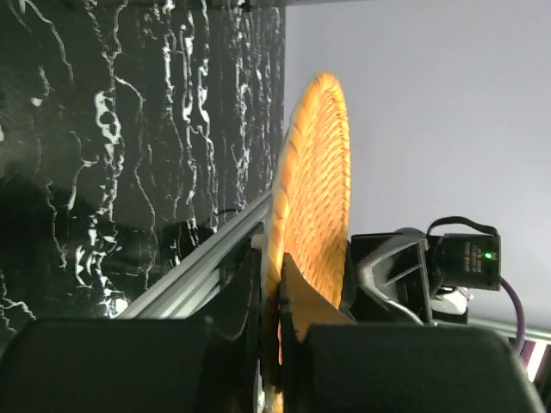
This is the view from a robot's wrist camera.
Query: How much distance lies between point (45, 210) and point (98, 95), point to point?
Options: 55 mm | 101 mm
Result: 101 mm
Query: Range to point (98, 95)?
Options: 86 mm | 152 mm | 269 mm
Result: 269 mm
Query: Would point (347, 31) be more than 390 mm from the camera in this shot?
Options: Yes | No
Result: Yes
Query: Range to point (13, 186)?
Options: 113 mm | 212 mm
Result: 212 mm
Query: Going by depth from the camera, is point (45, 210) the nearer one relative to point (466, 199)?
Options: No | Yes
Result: Yes
